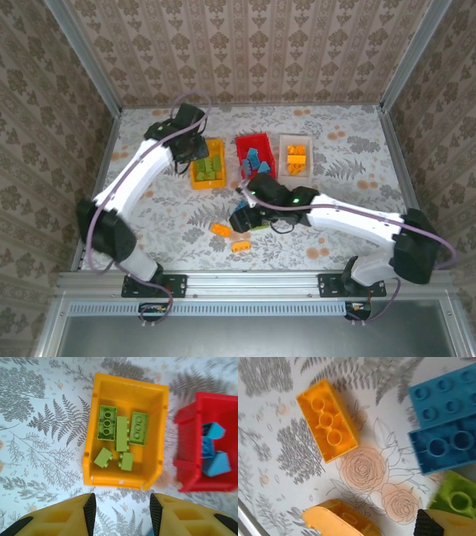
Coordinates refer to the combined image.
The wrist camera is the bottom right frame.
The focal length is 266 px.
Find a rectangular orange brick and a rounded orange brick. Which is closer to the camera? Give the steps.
Rectangular orange brick: pixel (328, 421), depth ~ 22.1 cm
Rounded orange brick: pixel (344, 530), depth ~ 19.4 cm
Comparison: 19.4 < 22.1
Closer to the camera: rounded orange brick
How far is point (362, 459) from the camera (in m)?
0.225
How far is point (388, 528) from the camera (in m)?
0.211
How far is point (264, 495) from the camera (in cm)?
26.3
